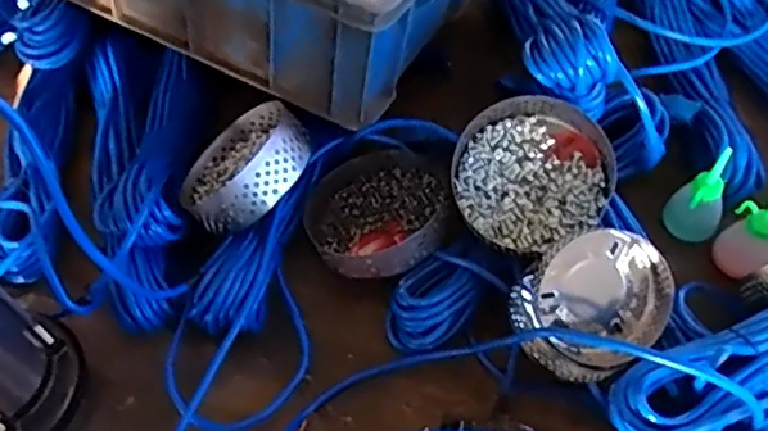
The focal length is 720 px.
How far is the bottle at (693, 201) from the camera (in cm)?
65.1
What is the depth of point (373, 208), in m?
0.64
